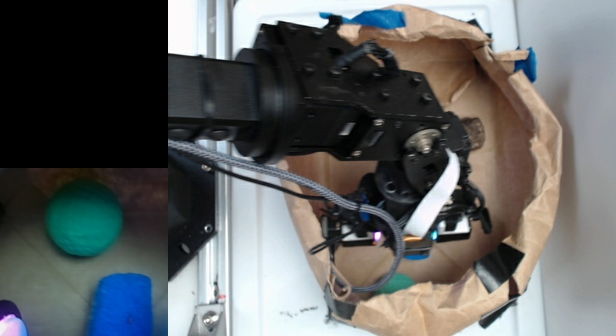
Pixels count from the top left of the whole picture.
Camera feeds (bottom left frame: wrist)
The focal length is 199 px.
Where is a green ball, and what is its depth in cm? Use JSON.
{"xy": [84, 217], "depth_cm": 9.2}
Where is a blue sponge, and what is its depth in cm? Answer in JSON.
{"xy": [118, 330], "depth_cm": 7.7}
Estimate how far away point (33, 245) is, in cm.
11.8
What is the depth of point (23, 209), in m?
0.125
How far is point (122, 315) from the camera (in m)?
0.080
